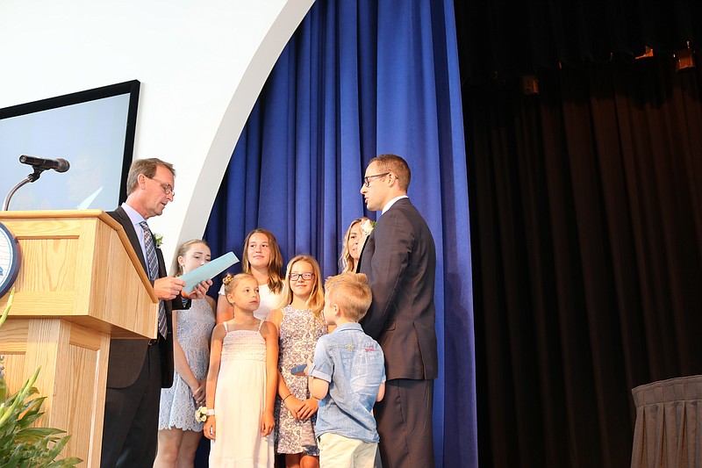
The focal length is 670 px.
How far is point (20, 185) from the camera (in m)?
2.30
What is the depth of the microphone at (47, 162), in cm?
223.8
